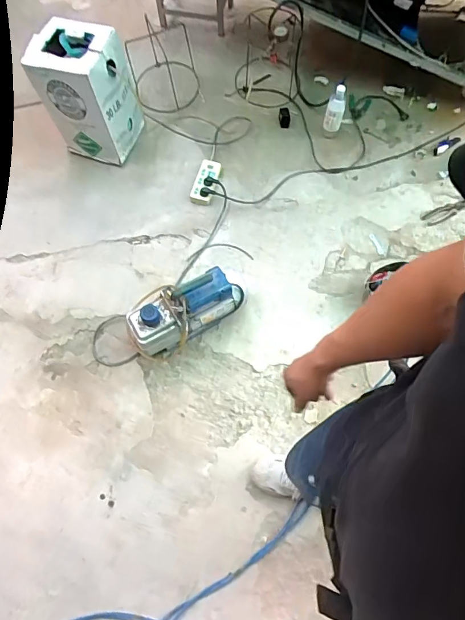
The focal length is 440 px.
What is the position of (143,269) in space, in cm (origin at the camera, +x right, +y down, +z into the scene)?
(-30.5, -13.8, 149.9)

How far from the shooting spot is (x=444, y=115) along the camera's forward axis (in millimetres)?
1714

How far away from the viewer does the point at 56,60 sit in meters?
1.331

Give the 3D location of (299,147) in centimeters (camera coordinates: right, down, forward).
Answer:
(25.4, -61.4, 164.9)

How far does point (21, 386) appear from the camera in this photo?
4.610 ft

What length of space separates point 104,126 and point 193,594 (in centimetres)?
146.7

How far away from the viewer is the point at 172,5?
181.6 cm

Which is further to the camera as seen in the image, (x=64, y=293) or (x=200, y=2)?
(x=200, y=2)

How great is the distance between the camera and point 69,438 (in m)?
1.317

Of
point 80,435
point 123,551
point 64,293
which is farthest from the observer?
point 64,293

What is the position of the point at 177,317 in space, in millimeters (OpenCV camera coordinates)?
(-160, 21, 1266)

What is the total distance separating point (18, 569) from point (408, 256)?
4.991ft

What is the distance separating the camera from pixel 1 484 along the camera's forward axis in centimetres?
124.0

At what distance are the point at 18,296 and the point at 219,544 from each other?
1022 mm

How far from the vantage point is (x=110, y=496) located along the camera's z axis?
4.127ft

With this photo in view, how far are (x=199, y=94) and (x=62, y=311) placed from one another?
1.015m

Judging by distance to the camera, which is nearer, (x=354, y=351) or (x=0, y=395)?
(x=354, y=351)

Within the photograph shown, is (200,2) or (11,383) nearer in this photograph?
(11,383)

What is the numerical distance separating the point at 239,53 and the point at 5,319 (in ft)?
4.735

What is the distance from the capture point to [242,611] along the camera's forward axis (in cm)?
115.6

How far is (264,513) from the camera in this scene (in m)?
1.228

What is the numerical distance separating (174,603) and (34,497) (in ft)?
1.587

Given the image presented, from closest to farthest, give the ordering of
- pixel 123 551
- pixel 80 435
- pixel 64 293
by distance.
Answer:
1. pixel 123 551
2. pixel 80 435
3. pixel 64 293
